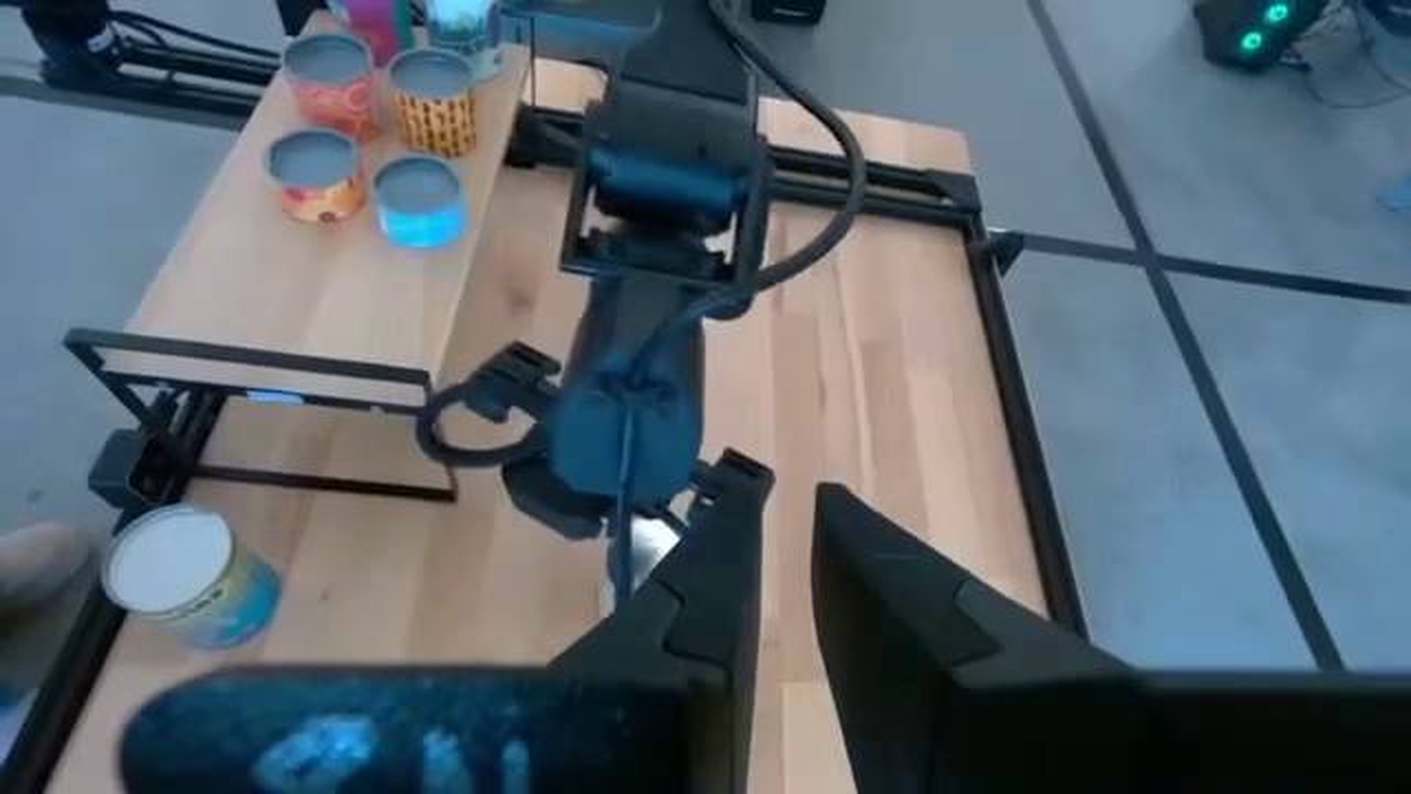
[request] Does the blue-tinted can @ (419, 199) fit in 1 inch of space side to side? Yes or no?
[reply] No
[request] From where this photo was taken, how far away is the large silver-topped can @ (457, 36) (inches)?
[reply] 23.4 inches
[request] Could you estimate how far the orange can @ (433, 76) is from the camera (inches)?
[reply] 21.4 inches
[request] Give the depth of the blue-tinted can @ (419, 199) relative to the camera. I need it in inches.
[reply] 20.8 inches
